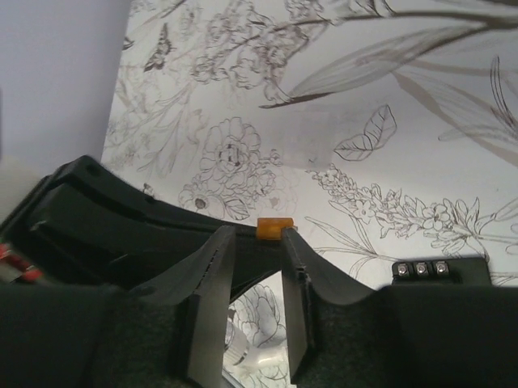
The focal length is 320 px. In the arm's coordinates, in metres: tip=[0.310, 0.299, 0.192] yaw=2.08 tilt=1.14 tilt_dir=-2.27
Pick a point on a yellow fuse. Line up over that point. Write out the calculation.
Yellow fuse: at (269, 229)
Going straight down, the gripper lands at: (380, 236)
Error right in the picture ~ -0.005 m
Error up in the picture ~ 0.003 m
Picture right, in the arm's axes = (cos(yaw), sin(yaw)) = (cos(2.08), sin(2.08)) = (-0.487, 0.873)
Picture up, in the arm's axes = (-sin(yaw), cos(yaw)) = (-0.873, -0.487)
Move = error right * picture right + error up * picture up = -0.005 * (-0.487, 0.873) + 0.003 * (-0.873, -0.487) = (0.000, -0.006) m
New position = tip + move = (0.310, 0.299) + (0.000, -0.006) = (0.310, 0.293) m
Length of the move = sqrt(0.000**2 + (-0.006)**2) = 0.006 m
Already lined up (within 0.02 m)? 0.006 < 0.02, so yes
